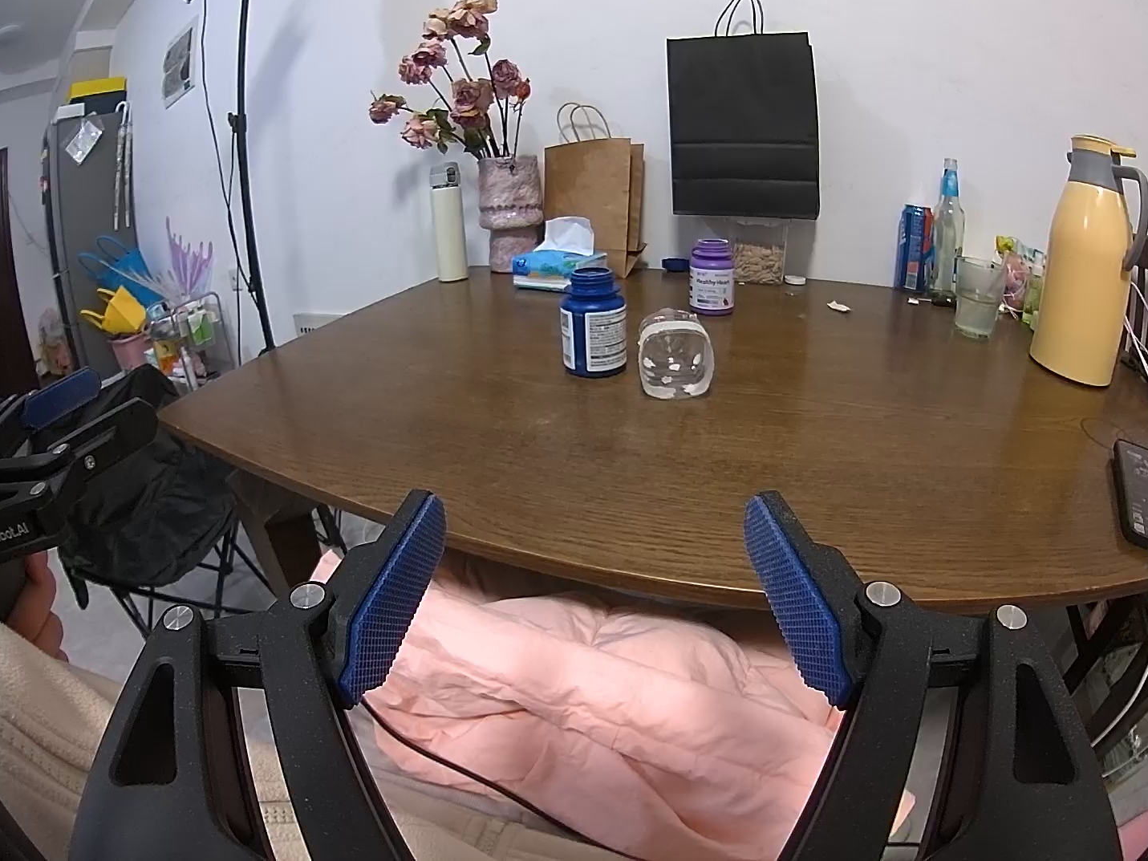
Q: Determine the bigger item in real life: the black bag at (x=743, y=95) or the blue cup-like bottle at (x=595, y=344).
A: The black bag.
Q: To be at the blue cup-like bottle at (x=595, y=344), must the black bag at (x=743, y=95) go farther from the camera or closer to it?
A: Closer.
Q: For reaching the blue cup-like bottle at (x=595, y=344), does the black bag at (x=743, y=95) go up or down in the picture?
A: Down.
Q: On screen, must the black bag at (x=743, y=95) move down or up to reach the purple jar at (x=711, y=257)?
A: Down.
